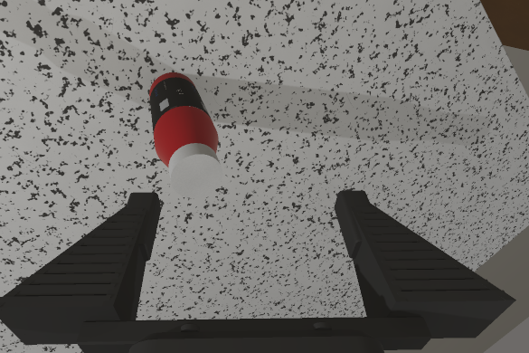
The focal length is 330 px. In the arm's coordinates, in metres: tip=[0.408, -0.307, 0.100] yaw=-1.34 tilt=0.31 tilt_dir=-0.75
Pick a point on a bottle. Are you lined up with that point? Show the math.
Bottle: pixel (184, 136)
Going straight down, the gripper lands at: (185, 68)
Offset right in the image ≈ -0.016 m
Offset up in the image ≈ -0.008 m
Image right, in the arm's axes = (cos(yaw), sin(yaw)) = (cos(-1.34), sin(-1.34)) = (0.229, -0.973)
Image up, in the arm's axes = (-sin(yaw), cos(yaw)) = (0.973, 0.229)
Move = offset right × image right + offset up × image up = -0.016 × (0.229, -0.973) + (-0.008) × (0.973, 0.229) = (-0.011, 0.014) m
Target = tip + move = (0.408, -0.307) + (-0.011, 0.014) = (0.397, -0.293) m
Distance to move = √((-0.011)² + 0.014²) = 0.018 m
Lined up (within 0.02 m)? 0.018 < 0.02, so yes
